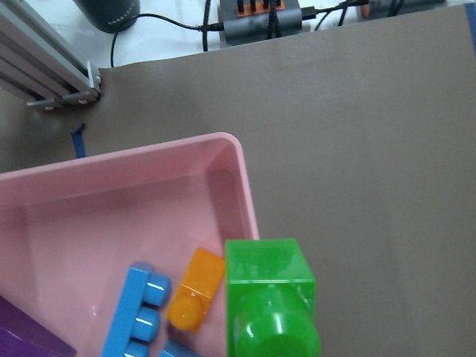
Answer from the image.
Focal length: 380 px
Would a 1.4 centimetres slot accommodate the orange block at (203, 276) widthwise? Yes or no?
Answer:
no
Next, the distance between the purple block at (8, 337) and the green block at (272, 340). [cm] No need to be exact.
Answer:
roughly 31 centimetres
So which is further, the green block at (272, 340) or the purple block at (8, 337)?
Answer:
the purple block
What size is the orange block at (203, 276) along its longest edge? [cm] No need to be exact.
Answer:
roughly 7 centimetres
